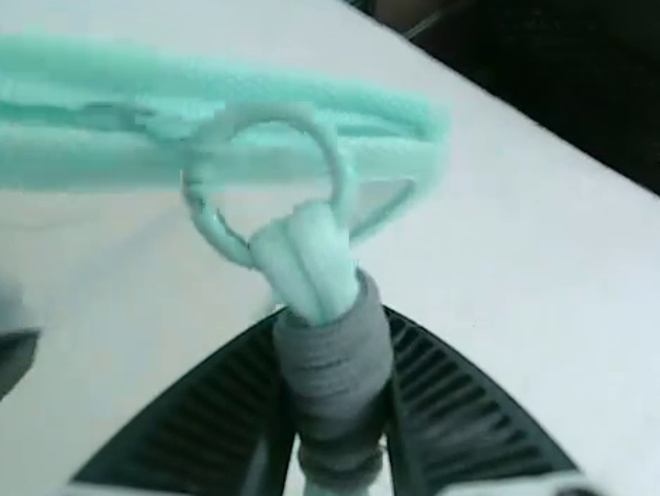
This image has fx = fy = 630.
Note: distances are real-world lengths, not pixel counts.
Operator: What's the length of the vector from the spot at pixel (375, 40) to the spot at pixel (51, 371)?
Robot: Around 12.8 inches.
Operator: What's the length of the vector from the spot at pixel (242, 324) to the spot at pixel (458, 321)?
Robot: Around 4.6 inches.
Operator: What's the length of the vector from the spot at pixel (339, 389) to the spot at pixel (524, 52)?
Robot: Around 29.5 inches.
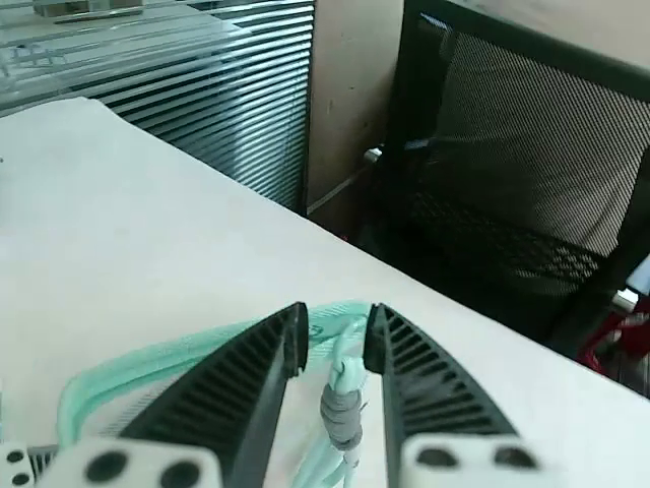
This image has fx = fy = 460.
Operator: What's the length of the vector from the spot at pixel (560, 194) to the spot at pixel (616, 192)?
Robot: Around 2.8 inches.
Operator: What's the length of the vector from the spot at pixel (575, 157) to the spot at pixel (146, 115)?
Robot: Around 28.7 inches.
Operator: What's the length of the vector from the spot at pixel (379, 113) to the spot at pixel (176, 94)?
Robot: Around 25.4 inches.
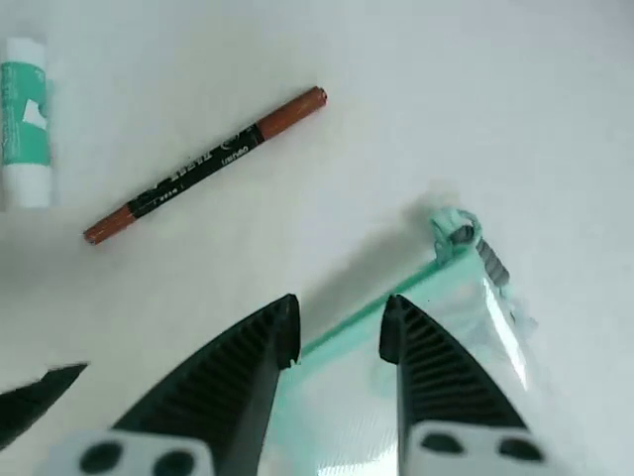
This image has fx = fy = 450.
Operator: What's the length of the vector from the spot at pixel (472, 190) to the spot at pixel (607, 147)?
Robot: Around 3.3 inches.
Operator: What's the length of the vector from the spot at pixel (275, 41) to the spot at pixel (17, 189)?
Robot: Around 5.9 inches.
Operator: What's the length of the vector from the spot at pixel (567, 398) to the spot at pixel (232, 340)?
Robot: Around 8.5 inches.
